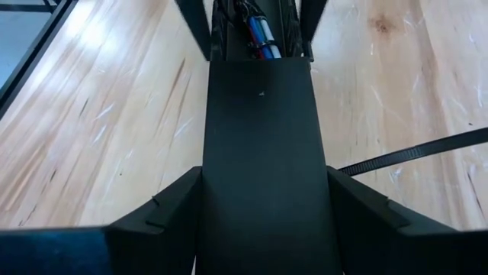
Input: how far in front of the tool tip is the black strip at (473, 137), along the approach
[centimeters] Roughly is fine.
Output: Approx. 4 centimeters.
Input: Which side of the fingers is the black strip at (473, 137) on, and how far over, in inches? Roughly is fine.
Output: Probably 5 inches right.
